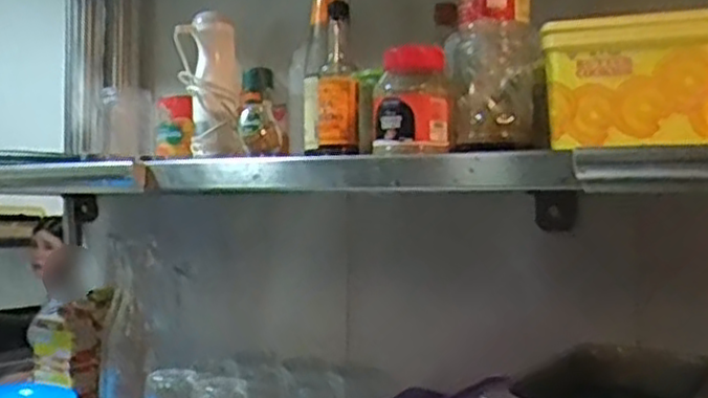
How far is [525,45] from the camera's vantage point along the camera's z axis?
83.6cm

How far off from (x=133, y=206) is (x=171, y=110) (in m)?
0.21

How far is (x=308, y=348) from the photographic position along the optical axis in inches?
47.50

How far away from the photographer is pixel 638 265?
974 mm

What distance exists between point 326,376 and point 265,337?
261 millimetres

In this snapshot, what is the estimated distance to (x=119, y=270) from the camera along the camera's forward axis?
116.5 cm

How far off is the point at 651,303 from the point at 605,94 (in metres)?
0.39

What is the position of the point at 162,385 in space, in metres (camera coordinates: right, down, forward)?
(-0.236, 0.230, 0.965)

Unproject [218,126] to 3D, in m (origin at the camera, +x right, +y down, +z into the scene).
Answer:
(-0.170, -0.091, 0.982)

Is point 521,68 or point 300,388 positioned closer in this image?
point 521,68

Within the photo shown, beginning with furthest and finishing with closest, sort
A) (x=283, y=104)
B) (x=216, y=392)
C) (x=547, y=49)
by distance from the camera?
(x=283, y=104)
(x=216, y=392)
(x=547, y=49)

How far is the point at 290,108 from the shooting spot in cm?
110.9

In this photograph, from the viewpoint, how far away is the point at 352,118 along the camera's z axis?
0.89 m

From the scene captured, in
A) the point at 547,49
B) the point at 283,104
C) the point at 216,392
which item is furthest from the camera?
the point at 283,104

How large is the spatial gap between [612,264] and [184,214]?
647 mm

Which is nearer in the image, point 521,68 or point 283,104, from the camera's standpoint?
point 521,68

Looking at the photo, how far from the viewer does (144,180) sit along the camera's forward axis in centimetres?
89.9

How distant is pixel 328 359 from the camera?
46.78 inches

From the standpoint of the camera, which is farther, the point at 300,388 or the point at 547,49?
the point at 300,388

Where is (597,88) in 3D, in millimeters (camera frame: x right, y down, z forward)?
(238, -108, 765)

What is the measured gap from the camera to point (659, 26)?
24.65 inches

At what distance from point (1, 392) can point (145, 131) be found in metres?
0.46

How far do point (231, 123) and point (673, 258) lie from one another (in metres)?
0.55
